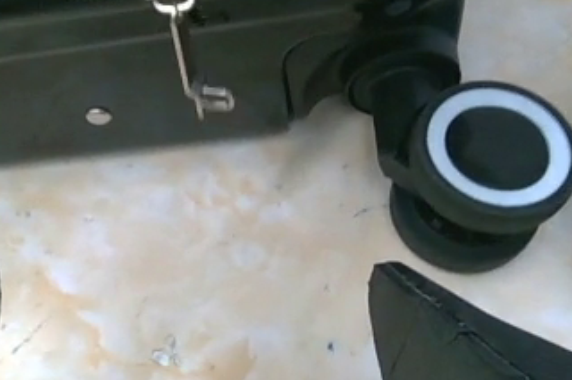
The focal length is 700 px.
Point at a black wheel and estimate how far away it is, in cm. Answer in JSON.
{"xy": [442, 243], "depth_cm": 24.6}
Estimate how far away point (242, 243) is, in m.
0.28
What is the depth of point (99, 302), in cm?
27.9
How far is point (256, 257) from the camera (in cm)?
27.7
